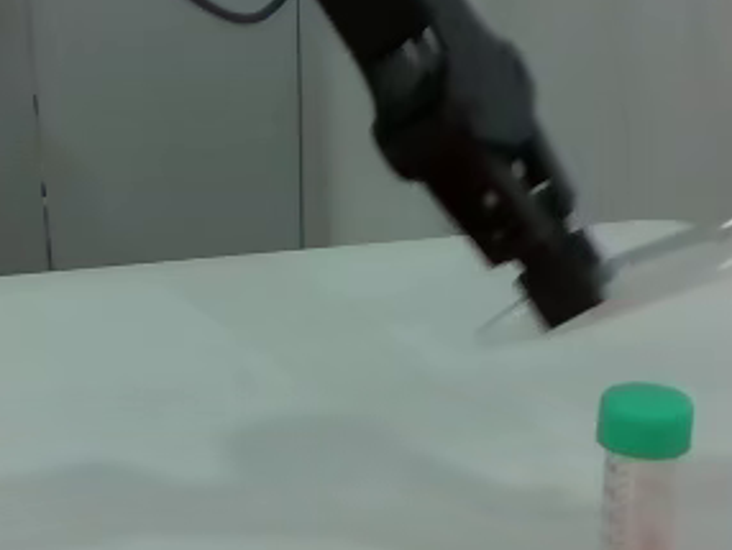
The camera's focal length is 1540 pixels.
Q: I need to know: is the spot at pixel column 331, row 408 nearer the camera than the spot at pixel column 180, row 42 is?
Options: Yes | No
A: Yes
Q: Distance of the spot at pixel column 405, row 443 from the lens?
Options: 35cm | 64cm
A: 64cm
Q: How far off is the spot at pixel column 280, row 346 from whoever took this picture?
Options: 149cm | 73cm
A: 73cm
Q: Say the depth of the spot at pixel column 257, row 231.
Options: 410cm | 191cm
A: 191cm
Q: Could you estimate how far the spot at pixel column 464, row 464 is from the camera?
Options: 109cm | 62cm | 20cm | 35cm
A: 62cm
